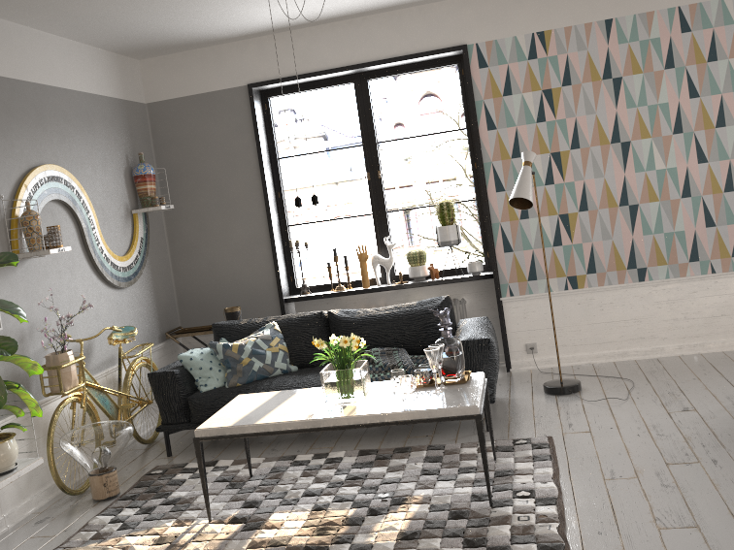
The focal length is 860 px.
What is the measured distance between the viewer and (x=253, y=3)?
5.88 meters

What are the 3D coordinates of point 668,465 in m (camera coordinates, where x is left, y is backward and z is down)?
(-1.51, -4.45, 0.95)

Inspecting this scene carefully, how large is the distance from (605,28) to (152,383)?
14.0 ft

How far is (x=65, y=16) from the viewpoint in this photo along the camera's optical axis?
215 inches

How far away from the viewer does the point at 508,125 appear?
6.80m

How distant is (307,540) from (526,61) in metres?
4.24

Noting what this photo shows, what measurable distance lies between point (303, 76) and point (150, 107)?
139 centimetres

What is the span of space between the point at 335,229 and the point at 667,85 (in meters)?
32.4

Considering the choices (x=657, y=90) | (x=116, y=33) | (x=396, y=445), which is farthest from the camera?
(x=657, y=90)

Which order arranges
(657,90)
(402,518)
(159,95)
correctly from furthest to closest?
(159,95) → (657,90) → (402,518)

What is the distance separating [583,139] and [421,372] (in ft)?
9.74

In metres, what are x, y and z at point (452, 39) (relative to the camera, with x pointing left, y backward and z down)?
(-0.68, -6.79, -1.87)

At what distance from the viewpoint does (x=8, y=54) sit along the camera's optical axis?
5292 millimetres

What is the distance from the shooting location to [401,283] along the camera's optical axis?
23.3 ft

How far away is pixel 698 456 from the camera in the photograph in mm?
4520

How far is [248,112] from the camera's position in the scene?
714 centimetres

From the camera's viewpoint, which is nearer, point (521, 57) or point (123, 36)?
point (123, 36)

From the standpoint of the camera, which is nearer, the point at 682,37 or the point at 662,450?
the point at 662,450

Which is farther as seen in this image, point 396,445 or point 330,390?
point 396,445

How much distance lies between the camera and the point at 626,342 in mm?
6835

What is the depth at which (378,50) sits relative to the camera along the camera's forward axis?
6.90 m

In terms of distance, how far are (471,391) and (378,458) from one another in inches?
38.9

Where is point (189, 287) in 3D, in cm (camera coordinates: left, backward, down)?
(154, -741, 11)
